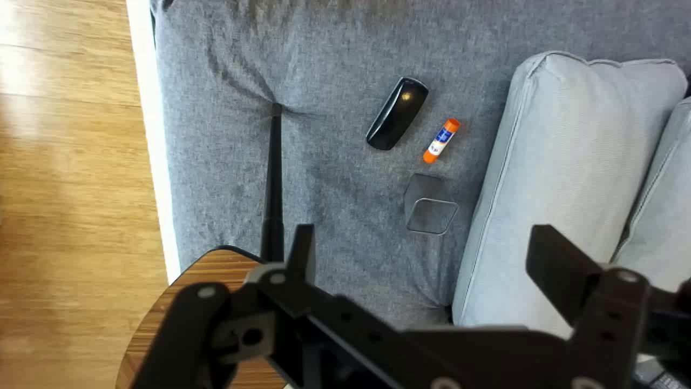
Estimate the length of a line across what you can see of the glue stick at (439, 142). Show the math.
Real size ~ 10.7 cm
Edge pixels: (426, 162), (456, 119)
Apparent size = sqrt((456 - 426)**2 + (162 - 119)**2) = 52 px
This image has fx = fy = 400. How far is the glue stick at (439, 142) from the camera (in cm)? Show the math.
Depth = focal length * real size / apparent size = 400 * 10.7 / 52 = 82.3 cm
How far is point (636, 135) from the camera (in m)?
0.69
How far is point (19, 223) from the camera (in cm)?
130.7
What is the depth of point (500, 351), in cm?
8.9
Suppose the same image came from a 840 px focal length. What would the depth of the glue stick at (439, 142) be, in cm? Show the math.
Depth = focal length * real size / apparent size = 840 * 10.7 / 52 = 172.8 cm
